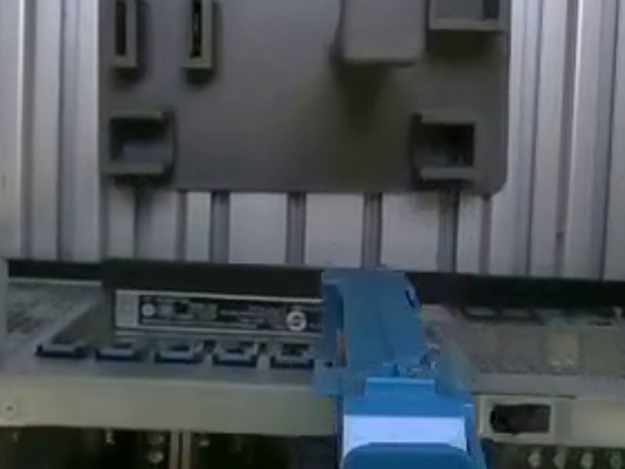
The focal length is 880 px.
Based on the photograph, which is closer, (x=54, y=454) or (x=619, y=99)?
(x=54, y=454)

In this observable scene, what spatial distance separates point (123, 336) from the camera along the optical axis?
426 mm

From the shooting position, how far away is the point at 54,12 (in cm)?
43.6

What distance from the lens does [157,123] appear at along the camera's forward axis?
423 millimetres

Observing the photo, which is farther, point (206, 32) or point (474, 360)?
point (206, 32)

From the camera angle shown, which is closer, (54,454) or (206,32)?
(54,454)

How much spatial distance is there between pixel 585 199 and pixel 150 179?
223 mm

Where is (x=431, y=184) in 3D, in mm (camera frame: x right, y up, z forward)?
(61, 26, 446)

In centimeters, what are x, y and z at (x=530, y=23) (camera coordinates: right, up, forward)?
(11.2, 10.9, 44.6)

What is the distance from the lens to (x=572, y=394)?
292mm

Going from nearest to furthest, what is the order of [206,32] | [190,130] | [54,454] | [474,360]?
[474,360], [54,454], [206,32], [190,130]

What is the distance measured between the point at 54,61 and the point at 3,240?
0.309 feet

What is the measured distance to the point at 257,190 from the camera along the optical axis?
446 millimetres

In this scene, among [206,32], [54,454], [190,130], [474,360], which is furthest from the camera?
[190,130]

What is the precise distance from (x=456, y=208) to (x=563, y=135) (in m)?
0.067

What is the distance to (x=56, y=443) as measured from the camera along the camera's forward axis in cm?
36.2

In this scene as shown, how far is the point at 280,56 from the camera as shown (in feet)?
1.436

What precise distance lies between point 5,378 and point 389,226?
0.222 m

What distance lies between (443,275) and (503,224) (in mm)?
43

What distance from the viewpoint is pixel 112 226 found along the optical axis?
0.450m

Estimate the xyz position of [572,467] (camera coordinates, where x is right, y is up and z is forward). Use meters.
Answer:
(0.132, -0.118, 0.448)

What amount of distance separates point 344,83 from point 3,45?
172 millimetres

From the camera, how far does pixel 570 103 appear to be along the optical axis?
44.9cm
